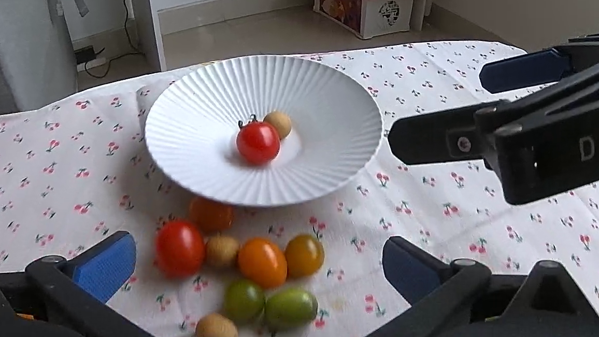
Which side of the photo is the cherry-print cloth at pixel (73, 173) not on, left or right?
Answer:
right
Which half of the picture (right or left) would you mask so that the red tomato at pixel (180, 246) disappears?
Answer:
left
